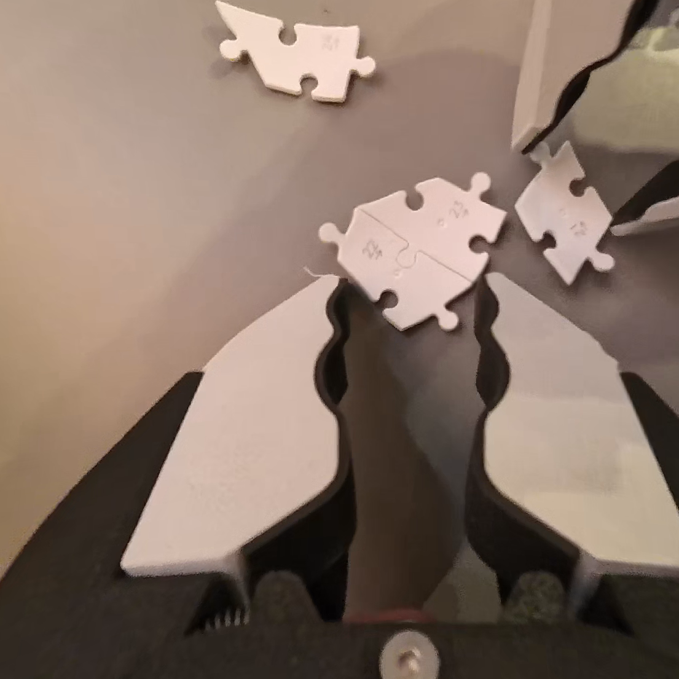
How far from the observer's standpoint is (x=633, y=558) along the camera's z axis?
58 millimetres

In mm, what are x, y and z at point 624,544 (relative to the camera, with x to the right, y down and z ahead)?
(37, 26, 60)

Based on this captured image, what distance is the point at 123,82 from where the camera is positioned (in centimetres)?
15.1

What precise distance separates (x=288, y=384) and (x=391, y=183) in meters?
0.082

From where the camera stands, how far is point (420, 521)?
14.3 centimetres

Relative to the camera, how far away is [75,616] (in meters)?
0.063

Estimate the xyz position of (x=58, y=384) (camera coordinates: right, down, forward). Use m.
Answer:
(-0.074, 0.012, 0.149)

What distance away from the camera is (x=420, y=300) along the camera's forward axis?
0.144 meters

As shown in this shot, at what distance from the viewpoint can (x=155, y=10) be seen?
0.152 metres

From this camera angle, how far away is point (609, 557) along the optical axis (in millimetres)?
59

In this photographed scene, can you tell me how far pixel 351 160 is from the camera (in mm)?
148

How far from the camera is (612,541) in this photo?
0.060 m

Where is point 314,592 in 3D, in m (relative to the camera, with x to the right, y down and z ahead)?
(-0.005, 0.070, 0.142)

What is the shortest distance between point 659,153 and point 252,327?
0.454ft
